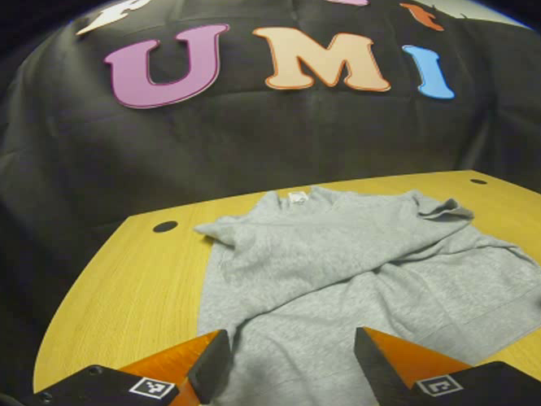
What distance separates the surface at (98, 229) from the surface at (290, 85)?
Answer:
28.0 in
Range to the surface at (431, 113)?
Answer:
25.4 in
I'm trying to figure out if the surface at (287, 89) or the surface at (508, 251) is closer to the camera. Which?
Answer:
the surface at (508, 251)
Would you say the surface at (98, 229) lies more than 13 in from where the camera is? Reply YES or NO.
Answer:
YES
